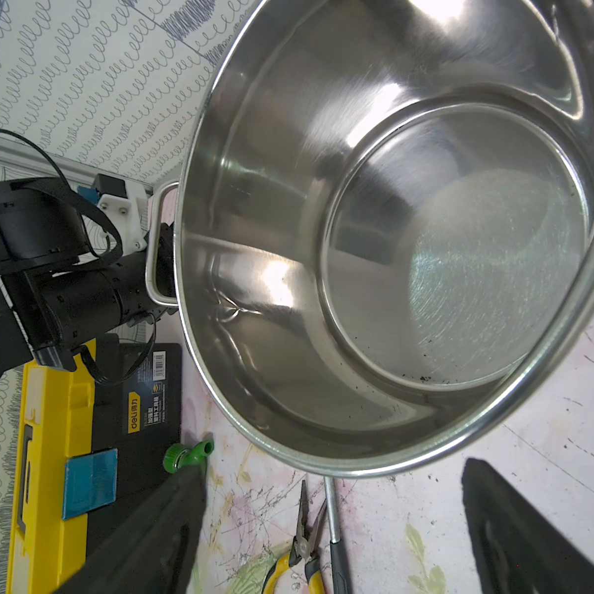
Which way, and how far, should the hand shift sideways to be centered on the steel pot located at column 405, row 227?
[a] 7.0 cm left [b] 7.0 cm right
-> [b]
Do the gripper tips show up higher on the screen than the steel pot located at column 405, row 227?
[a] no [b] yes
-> [a]
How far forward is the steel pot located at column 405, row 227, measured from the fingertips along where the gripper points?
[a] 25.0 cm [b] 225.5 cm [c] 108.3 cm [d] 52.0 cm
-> [a]
